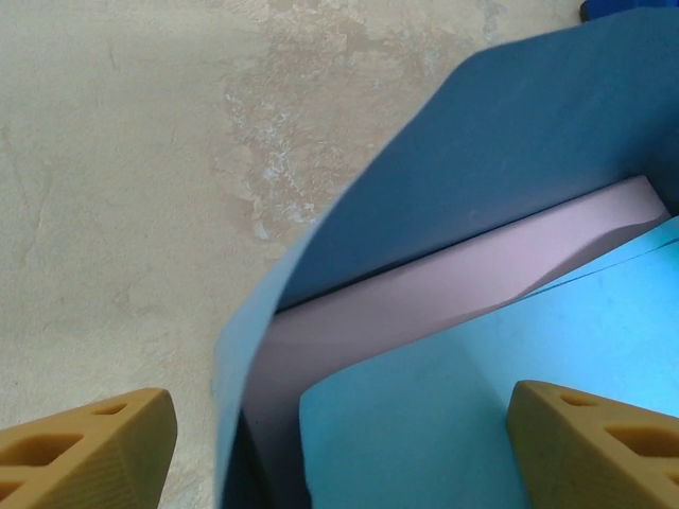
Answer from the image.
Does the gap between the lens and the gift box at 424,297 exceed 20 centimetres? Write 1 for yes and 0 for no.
0
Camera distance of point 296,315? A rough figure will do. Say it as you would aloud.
eleven centimetres
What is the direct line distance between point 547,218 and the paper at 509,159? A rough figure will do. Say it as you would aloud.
four centimetres
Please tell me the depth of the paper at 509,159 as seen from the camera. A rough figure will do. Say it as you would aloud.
nine centimetres
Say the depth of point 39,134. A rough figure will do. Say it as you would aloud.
twenty-three centimetres
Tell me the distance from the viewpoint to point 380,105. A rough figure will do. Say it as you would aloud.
thirty centimetres
